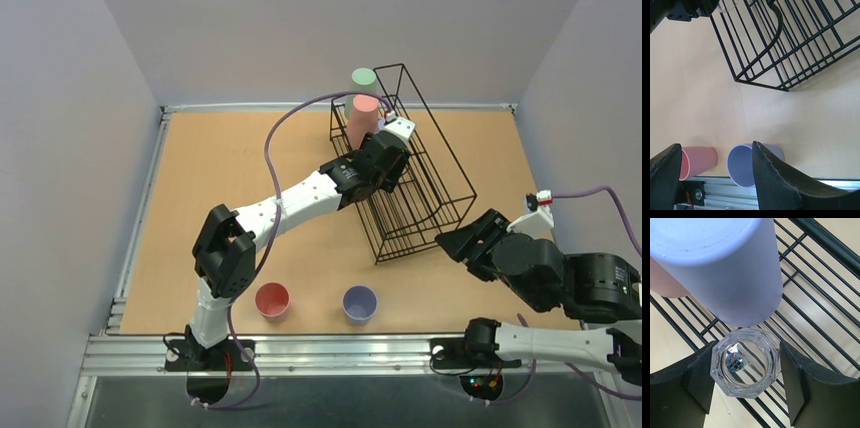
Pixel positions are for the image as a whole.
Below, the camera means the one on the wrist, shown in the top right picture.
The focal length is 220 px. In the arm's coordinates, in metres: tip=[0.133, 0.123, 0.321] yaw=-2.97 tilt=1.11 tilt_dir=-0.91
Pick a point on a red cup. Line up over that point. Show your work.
Red cup: at (698, 159)
Spot straight below the gripper: (844, 135)
Error right in the picture ≈ -0.292 m
Error up in the picture ≈ -0.055 m
Picture right, in the arm's axes = (cos(yaw), sin(yaw)) = (cos(-2.97), sin(-2.97)) = (-0.985, -0.171)
Picture up, in the arm's axes = (-sin(yaw), cos(yaw)) = (0.171, -0.985)
Move = error right · picture right + error up · picture up = -0.292 · (-0.985, -0.171) + (-0.055) · (0.171, -0.985) = (0.278, 0.104) m
New position = tip + move = (0.133, 0.123) + (0.278, 0.104) = (0.411, 0.227) m
Length of the move = √(0.278² + 0.104²) = 0.297 m
Already lined up (within 0.02 m)? 0.297 ≥ 0.02, so no
